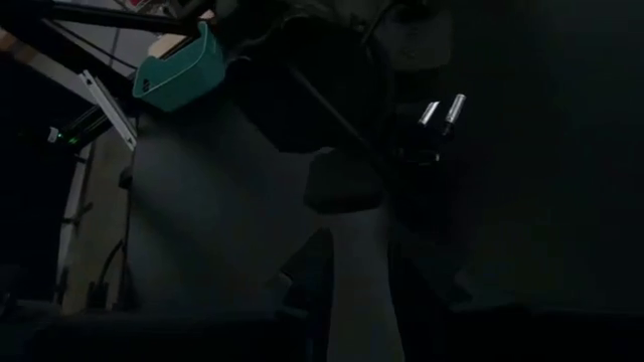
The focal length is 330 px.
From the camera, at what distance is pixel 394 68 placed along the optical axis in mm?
208

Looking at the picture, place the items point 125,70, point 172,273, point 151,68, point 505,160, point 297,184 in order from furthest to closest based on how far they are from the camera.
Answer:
point 125,70 → point 151,68 → point 172,273 → point 297,184 → point 505,160

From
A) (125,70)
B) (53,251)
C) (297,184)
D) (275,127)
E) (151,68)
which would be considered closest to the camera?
(275,127)

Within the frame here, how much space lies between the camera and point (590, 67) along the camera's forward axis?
27.4 centimetres

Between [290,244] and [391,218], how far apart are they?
112 mm

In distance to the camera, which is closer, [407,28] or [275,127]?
[275,127]

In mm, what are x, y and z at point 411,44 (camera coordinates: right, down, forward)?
(56, -91, 213)

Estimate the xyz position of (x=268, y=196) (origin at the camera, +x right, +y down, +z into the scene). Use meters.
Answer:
(-0.067, 0.016, 0.386)

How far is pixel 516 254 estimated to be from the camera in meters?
0.247

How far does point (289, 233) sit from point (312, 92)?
0.231 meters

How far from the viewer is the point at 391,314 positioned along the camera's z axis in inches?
10.71

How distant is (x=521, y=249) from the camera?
0.247 m

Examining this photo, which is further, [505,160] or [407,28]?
[505,160]

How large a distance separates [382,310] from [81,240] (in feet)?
8.190

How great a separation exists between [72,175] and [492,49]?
3.020 meters

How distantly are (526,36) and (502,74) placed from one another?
0.154ft

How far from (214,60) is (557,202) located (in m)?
0.482

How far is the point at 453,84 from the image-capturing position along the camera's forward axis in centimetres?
33.0

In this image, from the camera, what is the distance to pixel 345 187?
0.734ft

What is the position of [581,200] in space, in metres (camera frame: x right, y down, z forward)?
(0.191, 0.013, 0.241)

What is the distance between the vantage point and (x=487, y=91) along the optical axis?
1.017 ft

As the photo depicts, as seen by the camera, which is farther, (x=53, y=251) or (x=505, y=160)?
(x=53, y=251)

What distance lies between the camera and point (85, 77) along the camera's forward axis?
0.565 metres
